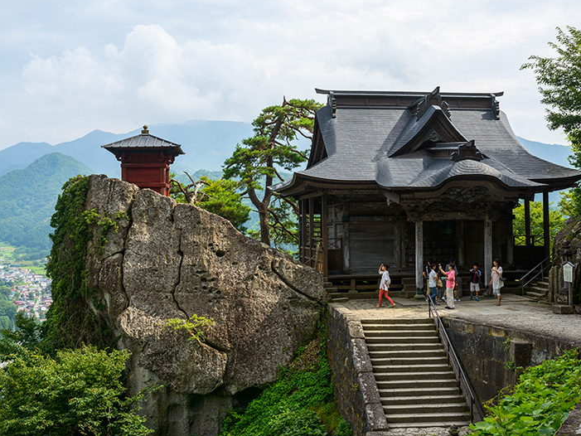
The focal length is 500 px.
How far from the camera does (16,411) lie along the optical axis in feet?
42.3

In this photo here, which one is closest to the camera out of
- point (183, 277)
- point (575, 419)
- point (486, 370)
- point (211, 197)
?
point (575, 419)

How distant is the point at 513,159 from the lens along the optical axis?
20791 mm

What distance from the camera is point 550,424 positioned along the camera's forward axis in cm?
576

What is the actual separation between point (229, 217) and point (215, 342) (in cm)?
1001

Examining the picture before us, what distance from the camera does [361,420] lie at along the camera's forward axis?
11061 millimetres

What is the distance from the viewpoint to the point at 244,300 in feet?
52.3

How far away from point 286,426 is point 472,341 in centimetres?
515

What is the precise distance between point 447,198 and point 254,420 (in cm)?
965

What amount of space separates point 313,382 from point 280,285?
10.4ft

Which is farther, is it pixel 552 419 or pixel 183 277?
pixel 183 277

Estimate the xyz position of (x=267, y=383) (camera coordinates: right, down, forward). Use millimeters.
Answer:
(-718, 5106, 15608)

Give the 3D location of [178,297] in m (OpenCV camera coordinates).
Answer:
(-3.50, 2.47, 15.74)

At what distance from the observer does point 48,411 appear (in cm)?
1276

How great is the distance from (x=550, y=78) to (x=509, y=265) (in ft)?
27.6

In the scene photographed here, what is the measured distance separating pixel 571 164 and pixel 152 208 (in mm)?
19397

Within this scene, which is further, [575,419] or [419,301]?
[419,301]

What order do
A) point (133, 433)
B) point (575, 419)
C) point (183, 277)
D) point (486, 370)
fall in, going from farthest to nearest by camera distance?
point (183, 277) > point (133, 433) > point (486, 370) > point (575, 419)

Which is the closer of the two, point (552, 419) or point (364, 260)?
point (552, 419)

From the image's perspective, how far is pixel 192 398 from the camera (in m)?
15.7

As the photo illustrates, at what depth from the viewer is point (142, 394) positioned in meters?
14.6

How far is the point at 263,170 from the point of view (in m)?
26.7

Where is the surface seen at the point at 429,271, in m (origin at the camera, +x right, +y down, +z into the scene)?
(4.54, 1.74, 16.42)
